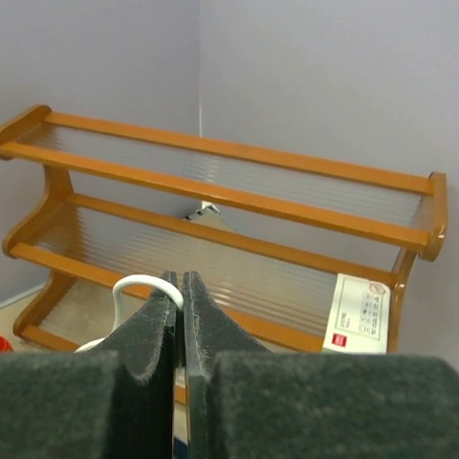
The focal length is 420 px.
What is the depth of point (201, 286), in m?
0.125
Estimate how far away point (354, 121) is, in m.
0.485
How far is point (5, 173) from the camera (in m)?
0.626
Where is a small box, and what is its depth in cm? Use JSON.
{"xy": [360, 301], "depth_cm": 42.5}
